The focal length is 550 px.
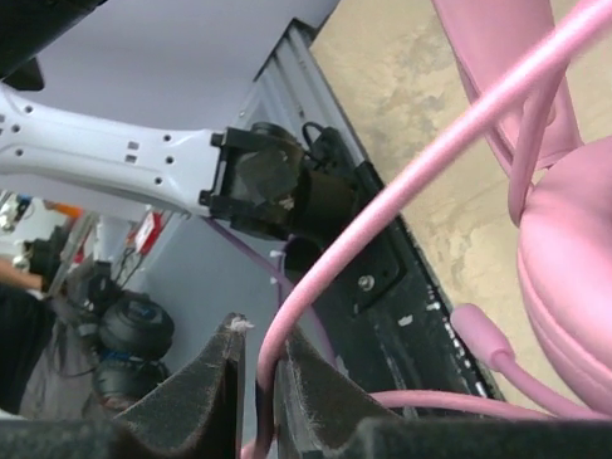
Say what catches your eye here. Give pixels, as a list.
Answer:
- pink cable (425,170)

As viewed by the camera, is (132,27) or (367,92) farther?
(132,27)

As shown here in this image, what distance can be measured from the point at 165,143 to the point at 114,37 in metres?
0.300

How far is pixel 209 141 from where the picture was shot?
0.426 m

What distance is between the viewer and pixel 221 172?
1.391ft

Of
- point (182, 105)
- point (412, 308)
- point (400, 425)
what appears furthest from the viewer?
point (182, 105)

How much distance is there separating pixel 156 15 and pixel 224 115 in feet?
0.553

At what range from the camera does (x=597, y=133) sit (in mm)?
363

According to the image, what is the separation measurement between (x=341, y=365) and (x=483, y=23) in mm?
358

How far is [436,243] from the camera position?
44.5cm

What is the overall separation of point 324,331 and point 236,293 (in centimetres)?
17.4

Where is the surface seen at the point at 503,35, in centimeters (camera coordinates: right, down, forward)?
(6.3, -6.2, 18.5)

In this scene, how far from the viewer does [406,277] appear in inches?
17.98

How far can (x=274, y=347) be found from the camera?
0.382 feet

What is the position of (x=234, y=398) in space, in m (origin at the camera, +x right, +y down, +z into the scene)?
(-0.014, 0.032, 0.100)

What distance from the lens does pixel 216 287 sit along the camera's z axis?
2.313ft

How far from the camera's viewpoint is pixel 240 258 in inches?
26.34

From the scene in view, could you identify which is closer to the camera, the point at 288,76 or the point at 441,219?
the point at 441,219
